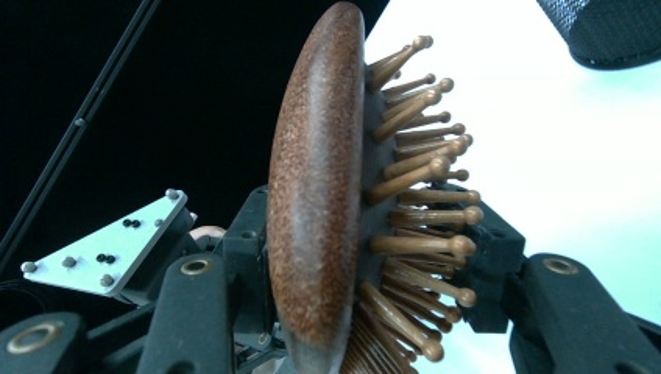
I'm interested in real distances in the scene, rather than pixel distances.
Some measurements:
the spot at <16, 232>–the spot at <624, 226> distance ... 136 centimetres.
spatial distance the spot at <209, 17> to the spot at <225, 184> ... 58 centimetres.
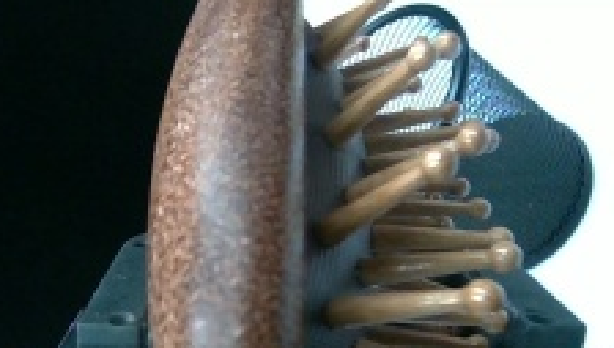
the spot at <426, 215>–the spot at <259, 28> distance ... 4 centimetres.
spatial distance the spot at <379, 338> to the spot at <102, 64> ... 146 centimetres.
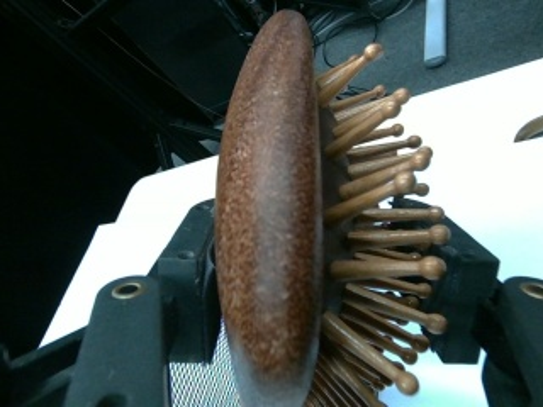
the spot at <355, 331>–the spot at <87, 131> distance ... 158 centimetres.
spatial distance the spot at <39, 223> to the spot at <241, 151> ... 143 centimetres.
